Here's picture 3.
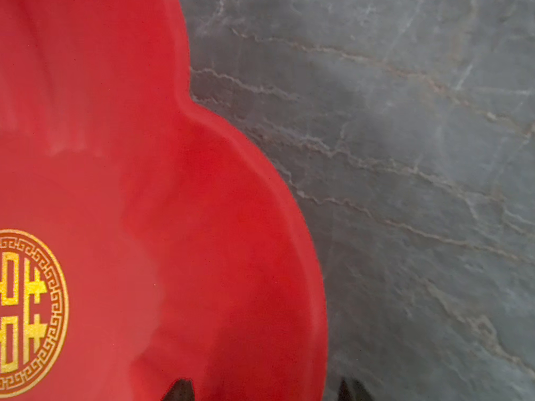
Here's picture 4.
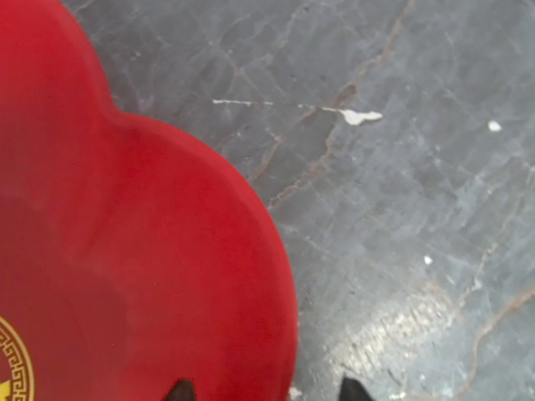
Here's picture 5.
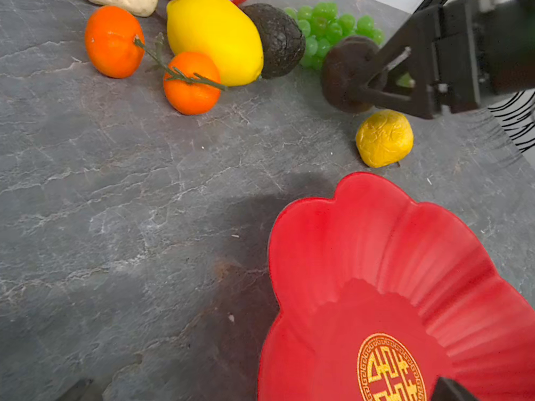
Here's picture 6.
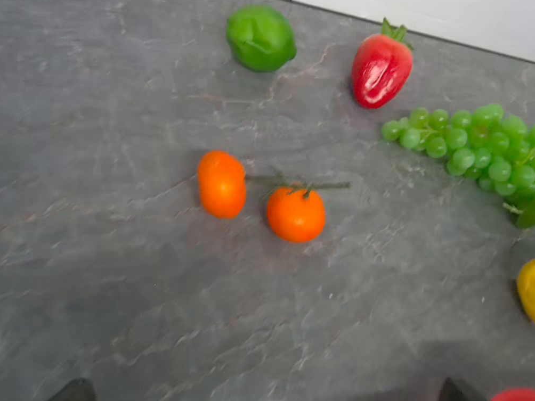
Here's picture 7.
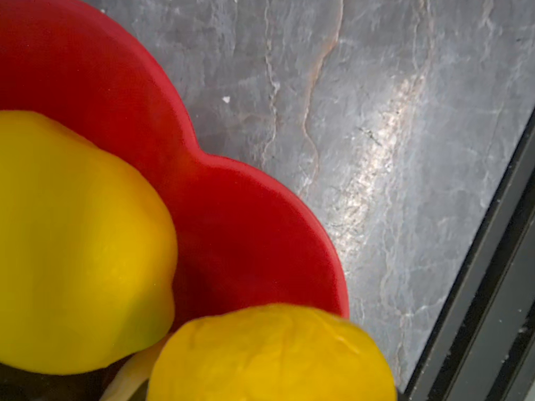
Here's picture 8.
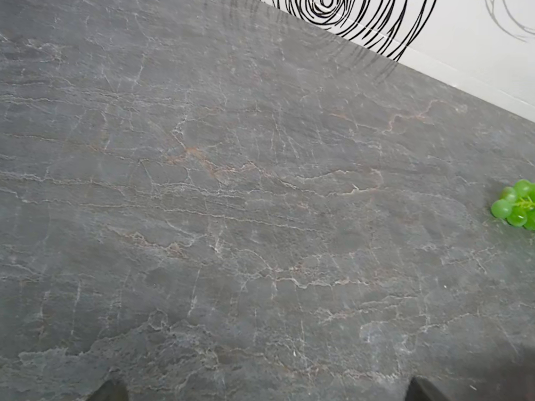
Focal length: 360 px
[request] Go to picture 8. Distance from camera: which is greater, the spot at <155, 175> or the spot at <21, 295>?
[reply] Checking the spot at <155, 175> against the spot at <21, 295>, the farther from the camera turns out to be the spot at <155, 175>.
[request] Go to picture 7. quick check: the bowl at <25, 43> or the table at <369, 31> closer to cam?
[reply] The nearer to the camera, of the bowl at <25, 43> and the table at <369, 31>, is the bowl.
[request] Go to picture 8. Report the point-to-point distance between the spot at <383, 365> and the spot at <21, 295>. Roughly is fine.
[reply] Going straight from the spot at <383, 365> to the spot at <21, 295> covers 22 centimeters.
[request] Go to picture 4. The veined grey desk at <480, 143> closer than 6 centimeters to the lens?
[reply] No
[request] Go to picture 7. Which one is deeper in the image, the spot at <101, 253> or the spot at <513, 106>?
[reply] Comparing how far the spot at <513, 106> and the spot at <101, 253> are from the camera, the farther is the spot at <513, 106>.
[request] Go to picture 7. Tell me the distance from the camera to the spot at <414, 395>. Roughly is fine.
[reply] Looking through the camera, the spot at <414, 395> is about 18 centimeters away.
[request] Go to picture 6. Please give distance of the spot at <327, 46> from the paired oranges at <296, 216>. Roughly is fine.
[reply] A string stretched from the spot at <327, 46> to the paired oranges at <296, 216> would measure 24 centimeters.
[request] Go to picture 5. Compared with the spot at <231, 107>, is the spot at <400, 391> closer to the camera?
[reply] Yes
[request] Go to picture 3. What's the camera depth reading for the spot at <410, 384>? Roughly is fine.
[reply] The spot at <410, 384> lies at roughly 11 centimeters from the camera.
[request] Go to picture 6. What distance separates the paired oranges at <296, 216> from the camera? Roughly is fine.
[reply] The distance from the camera to the paired oranges at <296, 216> comes out to 24 centimeters.
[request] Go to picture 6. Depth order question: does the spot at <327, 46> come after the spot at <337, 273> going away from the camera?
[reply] Yes
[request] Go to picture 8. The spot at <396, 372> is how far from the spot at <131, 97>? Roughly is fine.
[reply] Measured in 3D, the distance from the spot at <131, 97> to the spot at <396, 372> is 28 centimeters.
